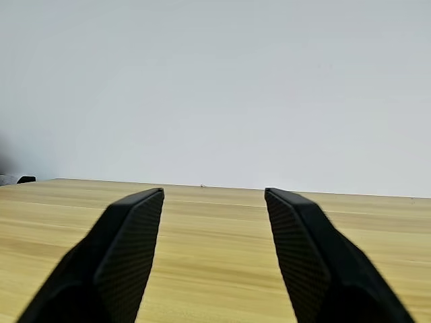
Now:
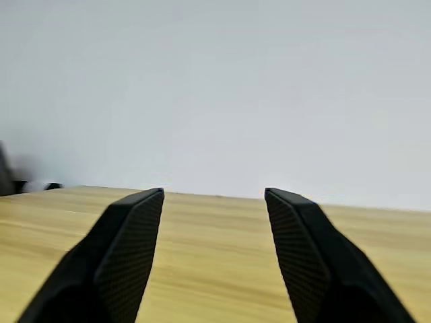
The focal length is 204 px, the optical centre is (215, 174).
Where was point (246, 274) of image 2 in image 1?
[237, 259]
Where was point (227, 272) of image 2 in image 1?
[217, 258]
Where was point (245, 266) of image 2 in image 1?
[235, 251]
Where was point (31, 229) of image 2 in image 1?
[3, 223]
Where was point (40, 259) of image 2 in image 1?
[13, 253]
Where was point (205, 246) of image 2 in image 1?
[193, 234]
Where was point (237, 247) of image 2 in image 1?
[226, 234]
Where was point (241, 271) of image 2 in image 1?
[231, 256]
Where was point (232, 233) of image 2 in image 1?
[221, 221]
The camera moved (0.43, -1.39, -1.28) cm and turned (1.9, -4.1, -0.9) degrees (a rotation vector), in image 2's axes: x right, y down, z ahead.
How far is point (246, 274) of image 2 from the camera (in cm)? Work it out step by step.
Match in image 1: (237, 259)
Lens distortion: small
Without the rotation = (237, 259) rotated by (-1.9, 4.1, 0.9) degrees = (251, 268)
Shift in y = 268 - 274 = -6 px, too small to triangulate
Depth by eye: about 29.7 cm
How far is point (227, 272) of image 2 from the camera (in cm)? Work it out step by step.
Match in image 1: (217, 258)
Lens distortion: small
Without the rotation = (217, 258) rotated by (-1.9, 4.1, 0.9) degrees = (230, 266)
Shift in y = 266 - 272 = -6 px, too small to triangulate
Depth by eye: about 30.2 cm
